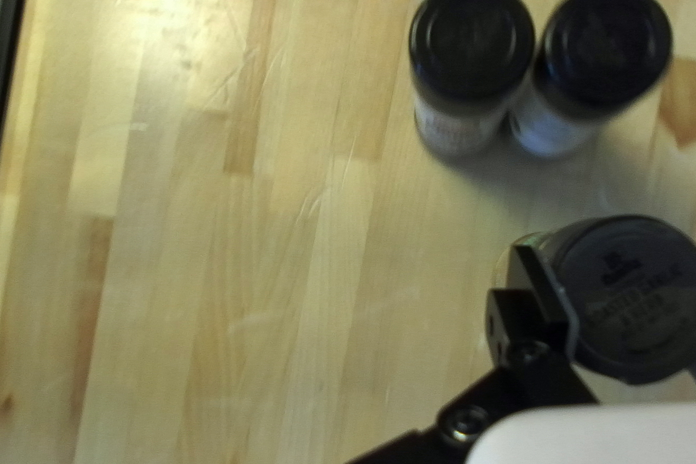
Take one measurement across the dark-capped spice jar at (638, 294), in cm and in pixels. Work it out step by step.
Actual size ≈ 4.3 cm
Endpoints: (612, 216), (666, 376)
Size in the image = √((666 − 612)² + (376 − 216)²) = 169 px
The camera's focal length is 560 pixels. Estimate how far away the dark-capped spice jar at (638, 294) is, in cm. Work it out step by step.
Distance = focal length × actual size ÷ size in the image = 560 × 4.3 ÷ 169 = 14.2 cm
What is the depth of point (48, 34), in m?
0.310
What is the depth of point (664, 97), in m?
0.296
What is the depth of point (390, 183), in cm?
30.3
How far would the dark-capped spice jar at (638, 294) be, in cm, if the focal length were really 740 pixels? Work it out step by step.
Distance = focal length × actual size ÷ size in the image = 740 × 4.3 ÷ 169 = 18.8 cm
